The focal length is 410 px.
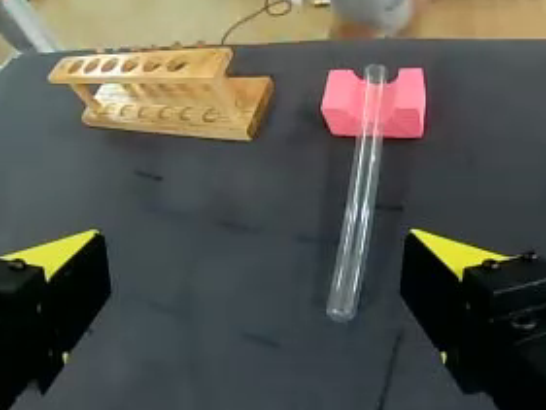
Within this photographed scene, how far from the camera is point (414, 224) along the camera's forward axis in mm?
286

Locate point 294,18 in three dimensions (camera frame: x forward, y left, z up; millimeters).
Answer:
(1653, -96, 805)

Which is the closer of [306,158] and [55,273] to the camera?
[55,273]

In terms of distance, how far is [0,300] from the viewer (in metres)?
0.070

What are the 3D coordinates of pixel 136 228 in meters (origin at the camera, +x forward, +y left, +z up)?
(0.369, 0.124, -0.026)

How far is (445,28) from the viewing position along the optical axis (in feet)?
4.294

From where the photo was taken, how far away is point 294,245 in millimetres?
312

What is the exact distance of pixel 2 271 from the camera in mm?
77

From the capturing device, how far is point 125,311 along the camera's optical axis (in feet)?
1.084

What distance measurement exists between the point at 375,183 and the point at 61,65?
0.364 meters

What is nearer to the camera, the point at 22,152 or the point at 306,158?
the point at 306,158

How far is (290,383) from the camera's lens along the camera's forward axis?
263 mm

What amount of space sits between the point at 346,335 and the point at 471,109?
0.204 m

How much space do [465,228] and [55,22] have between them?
327.0 cm

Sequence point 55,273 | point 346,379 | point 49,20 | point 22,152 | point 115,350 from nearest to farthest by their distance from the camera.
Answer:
point 55,273
point 346,379
point 115,350
point 22,152
point 49,20

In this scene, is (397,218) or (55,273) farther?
(397,218)

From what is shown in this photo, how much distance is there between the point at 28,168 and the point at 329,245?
15.89 inches

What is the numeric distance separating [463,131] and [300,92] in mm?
160

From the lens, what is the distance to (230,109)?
35.9cm

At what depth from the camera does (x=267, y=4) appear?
1.771 m

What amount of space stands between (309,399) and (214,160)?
0.746ft

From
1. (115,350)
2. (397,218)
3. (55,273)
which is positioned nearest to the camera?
(55,273)

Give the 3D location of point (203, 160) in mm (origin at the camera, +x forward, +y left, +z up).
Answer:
(383, 66, 41)
